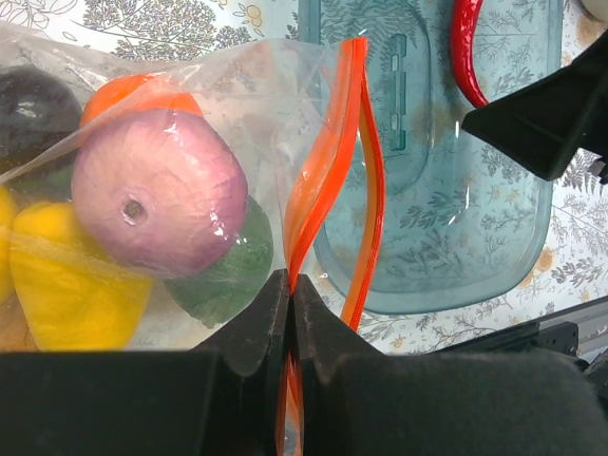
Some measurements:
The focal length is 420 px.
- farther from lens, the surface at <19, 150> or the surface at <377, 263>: the surface at <377, 263>
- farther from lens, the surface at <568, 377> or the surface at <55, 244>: the surface at <55, 244>
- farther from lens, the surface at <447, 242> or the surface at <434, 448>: the surface at <447, 242>
